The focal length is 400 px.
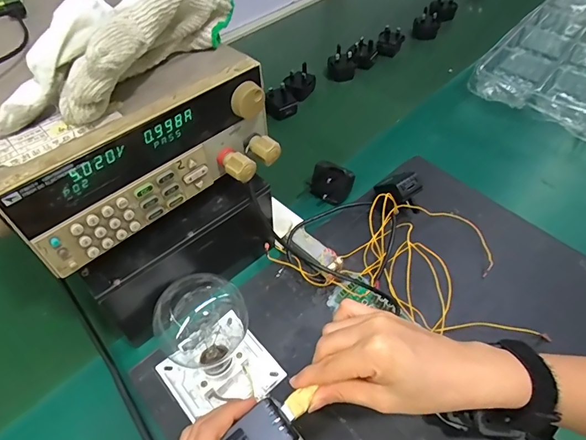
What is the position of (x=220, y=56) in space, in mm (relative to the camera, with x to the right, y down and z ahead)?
(-61, -137, 336)

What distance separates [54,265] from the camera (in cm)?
29.1

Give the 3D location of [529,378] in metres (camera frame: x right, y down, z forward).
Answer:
(0.161, 0.107, 0.273)

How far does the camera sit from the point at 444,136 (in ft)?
1.914

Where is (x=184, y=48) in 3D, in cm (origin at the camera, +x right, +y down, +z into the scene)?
(-9.0, -14.3, 33.6)

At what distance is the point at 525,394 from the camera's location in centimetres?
26.7

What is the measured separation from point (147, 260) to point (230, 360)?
11.4 cm

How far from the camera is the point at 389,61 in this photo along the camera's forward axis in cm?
75.3

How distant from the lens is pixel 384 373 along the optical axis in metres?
0.255

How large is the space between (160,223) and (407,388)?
0.799 ft

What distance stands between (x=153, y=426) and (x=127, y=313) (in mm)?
109

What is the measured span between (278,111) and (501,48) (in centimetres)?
37.9

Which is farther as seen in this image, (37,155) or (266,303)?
(266,303)

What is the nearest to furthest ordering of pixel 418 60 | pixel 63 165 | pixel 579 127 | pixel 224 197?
pixel 63 165 → pixel 224 197 → pixel 579 127 → pixel 418 60

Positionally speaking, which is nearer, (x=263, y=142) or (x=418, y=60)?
(x=263, y=142)

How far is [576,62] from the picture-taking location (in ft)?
2.322

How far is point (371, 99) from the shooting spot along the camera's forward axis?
613 millimetres

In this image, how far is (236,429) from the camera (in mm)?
269

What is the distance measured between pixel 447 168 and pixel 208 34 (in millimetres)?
412

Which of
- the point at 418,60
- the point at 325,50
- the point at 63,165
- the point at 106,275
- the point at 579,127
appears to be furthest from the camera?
the point at 325,50

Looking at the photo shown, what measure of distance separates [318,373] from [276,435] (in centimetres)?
4.8

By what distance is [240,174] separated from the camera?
340 mm

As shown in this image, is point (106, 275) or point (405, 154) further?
point (405, 154)
